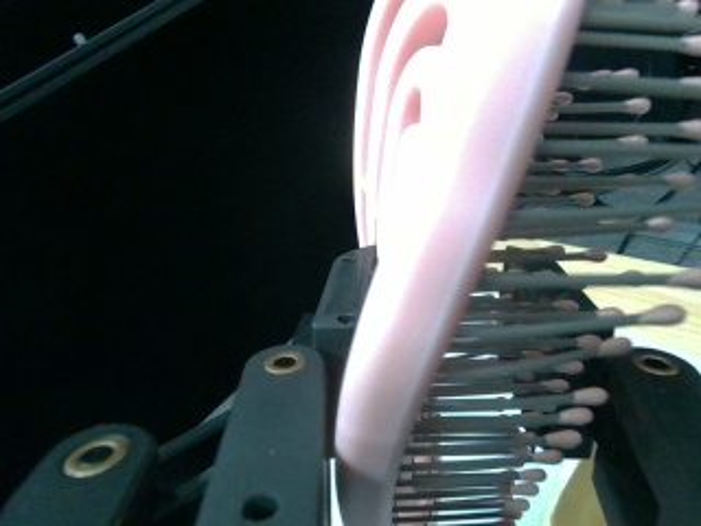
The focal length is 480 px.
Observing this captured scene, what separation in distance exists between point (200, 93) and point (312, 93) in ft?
0.774

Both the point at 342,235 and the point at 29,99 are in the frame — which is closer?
the point at 29,99

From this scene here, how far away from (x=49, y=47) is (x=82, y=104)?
5.15 inches

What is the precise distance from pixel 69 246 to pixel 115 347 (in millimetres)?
209

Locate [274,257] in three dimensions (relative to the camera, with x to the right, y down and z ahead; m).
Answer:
(-0.166, -0.012, 1.085)

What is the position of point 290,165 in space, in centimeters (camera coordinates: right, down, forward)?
(-12.8, -21.3, 105.5)

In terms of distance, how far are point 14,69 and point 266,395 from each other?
101.2 centimetres

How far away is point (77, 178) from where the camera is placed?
0.861m

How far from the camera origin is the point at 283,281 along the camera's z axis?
3.651ft

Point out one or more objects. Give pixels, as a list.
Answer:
- bristles (610, 318)

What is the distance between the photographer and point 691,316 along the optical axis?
1.111 feet

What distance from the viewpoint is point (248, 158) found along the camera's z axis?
1.003 meters

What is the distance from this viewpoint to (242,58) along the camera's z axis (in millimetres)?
952

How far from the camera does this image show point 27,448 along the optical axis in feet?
3.000

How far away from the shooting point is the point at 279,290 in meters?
1.111

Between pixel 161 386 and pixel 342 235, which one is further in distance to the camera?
pixel 342 235

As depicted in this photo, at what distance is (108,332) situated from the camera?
0.940m

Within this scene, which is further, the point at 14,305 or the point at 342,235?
the point at 342,235
